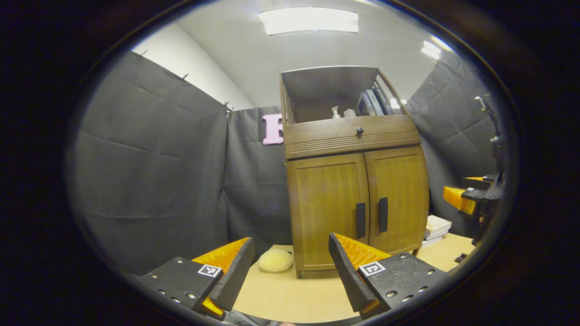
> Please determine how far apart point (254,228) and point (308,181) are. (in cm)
80.9 centimetres.
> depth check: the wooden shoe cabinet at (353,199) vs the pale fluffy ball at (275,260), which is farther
The pale fluffy ball.
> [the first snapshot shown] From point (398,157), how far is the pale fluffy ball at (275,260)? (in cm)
83.7 centimetres.
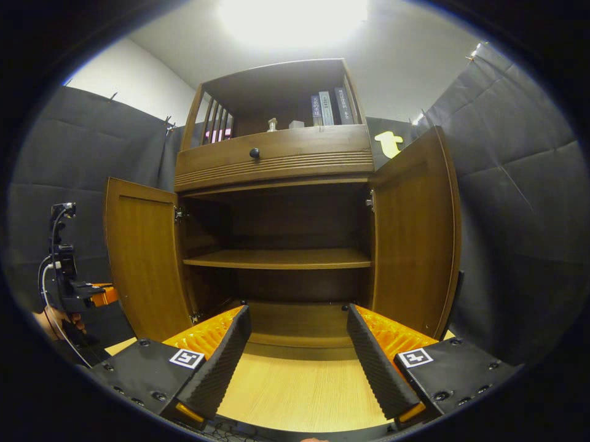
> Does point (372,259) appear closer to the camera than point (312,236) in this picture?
Yes.
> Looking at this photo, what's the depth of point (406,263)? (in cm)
26.4 centimetres.
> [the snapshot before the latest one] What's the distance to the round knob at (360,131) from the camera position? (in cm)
54.7 centimetres.
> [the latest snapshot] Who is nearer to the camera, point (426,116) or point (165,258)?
Point (165,258).
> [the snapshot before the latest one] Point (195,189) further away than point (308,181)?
Yes.
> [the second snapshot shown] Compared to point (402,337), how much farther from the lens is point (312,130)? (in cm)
38.4 centimetres.
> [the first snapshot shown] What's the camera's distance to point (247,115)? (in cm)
142.7 centimetres.
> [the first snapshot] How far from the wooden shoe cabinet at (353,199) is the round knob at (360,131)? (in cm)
32.5 centimetres.
